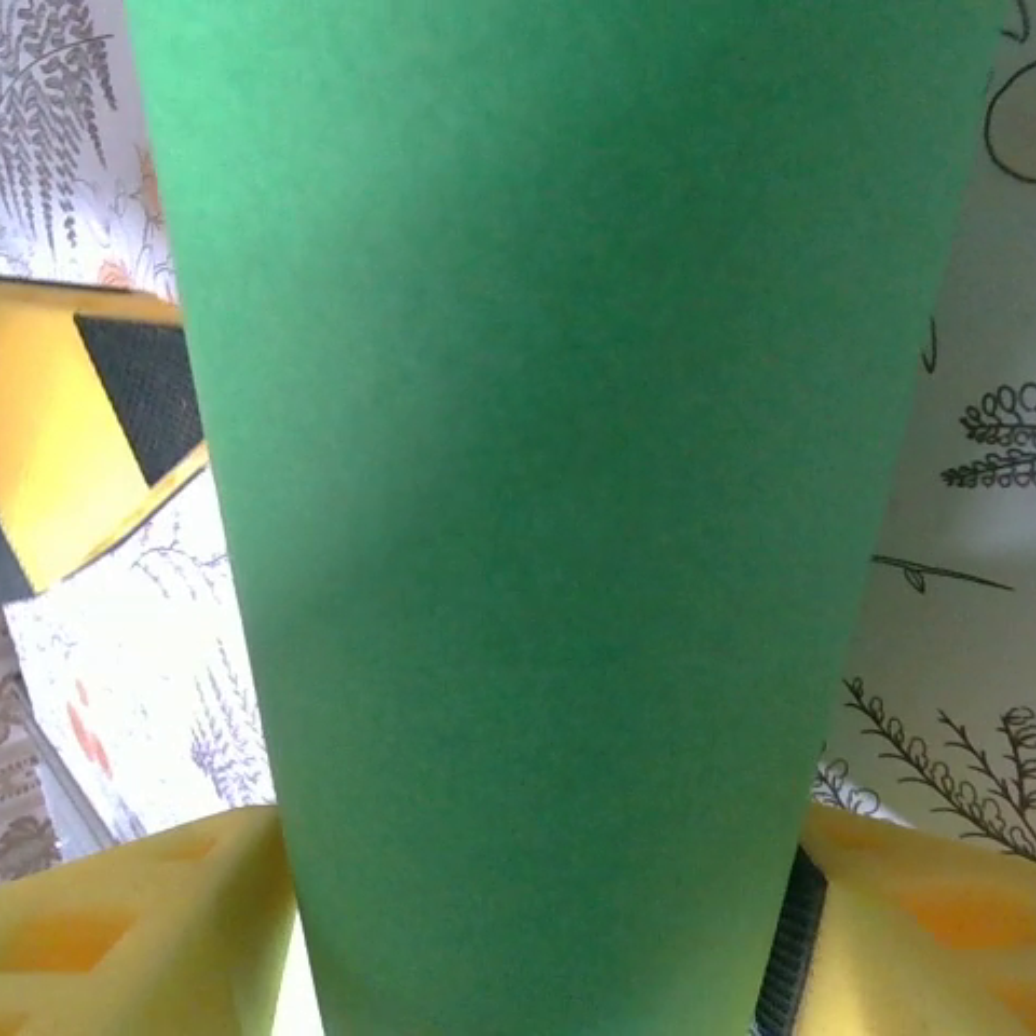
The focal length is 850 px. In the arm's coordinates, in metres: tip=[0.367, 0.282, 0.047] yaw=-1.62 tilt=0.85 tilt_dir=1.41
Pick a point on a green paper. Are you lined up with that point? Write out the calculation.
Green paper: pixel (557, 285)
Going straight down, the gripper lands at: (519, 838)
Gap right in the picture ≈ 0.023 m
Gap up in the picture ≈ 0.061 m
Picture right, in the arm's axes = (cos(yaw), sin(yaw)) = (cos(-1.62), sin(-1.62)) = (-0.049, -0.999)
Picture up, in the arm's axes = (-sin(yaw), cos(yaw)) = (0.999, -0.049)
Move = gap right × picture right + gap up × picture up = 0.023 × (-0.049, -0.999) + 0.061 × (0.999, -0.049) = (0.060, -0.026) m
New position = tip + move = (0.367, 0.282) + (0.060, -0.026) = (0.427, 0.256) m
Length of the move = √(0.060² + (-0.026)²) = 0.065 m
Lined up (within 0.02 m)? 0.065 ≥ 0.02, so no
